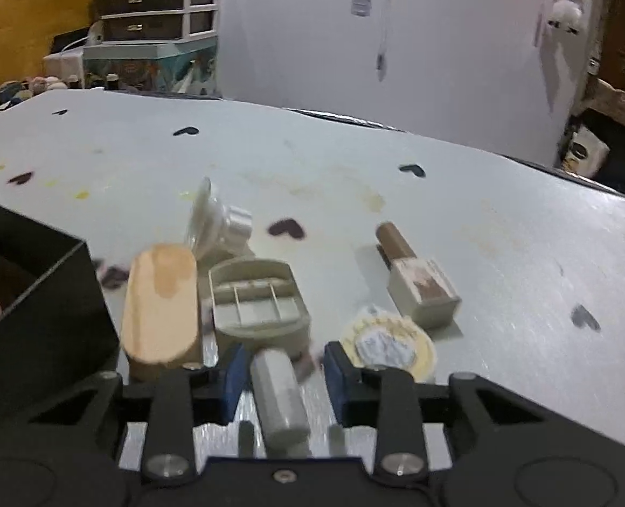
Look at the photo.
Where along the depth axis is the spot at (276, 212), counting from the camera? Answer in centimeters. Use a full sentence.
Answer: The range from the camera to the spot at (276, 212) is 31.4 centimeters.
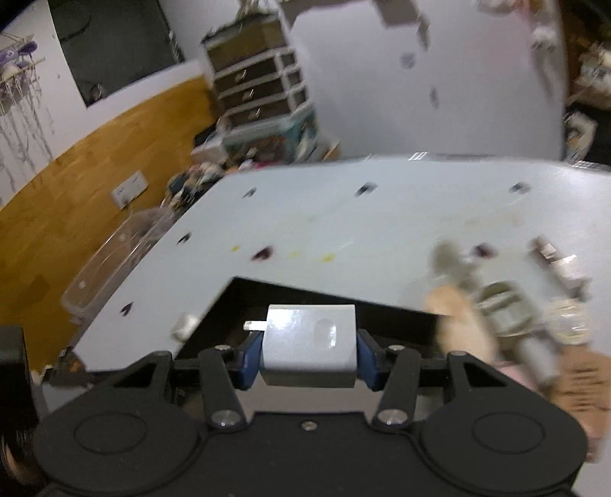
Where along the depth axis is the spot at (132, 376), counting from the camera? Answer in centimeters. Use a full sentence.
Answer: The range from the camera to the spot at (132, 376) is 6.9 centimeters.
